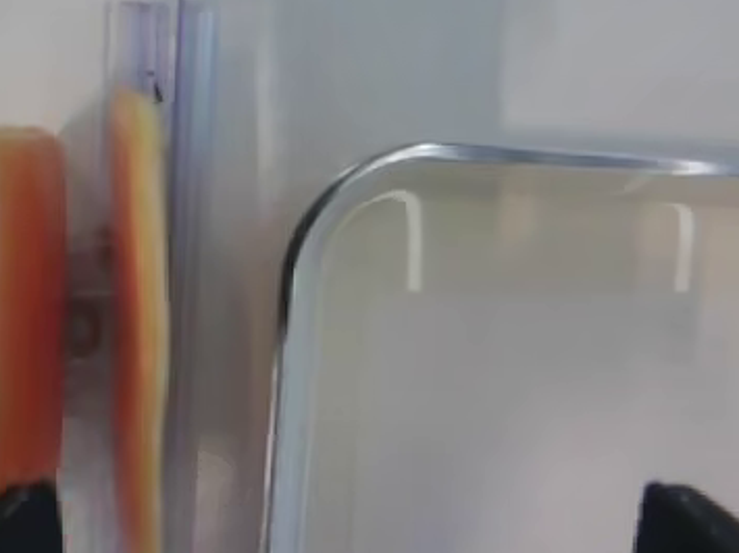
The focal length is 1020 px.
- axial distance tip to the thicker orange slice near [3, 325]: 0.021 m
- wrist frame vert delta from the tool axis to the thicker orange slice near [3, 325]: up 0.017 m
- gripper lateral delta to the thicker orange slice near [3, 325]: left 0.045 m
- the thin slice near [142, 439] horizontal side vs hand: left
- the thin slice near [142, 439] ahead of fingertips along the gripper's axis: 0.020 m
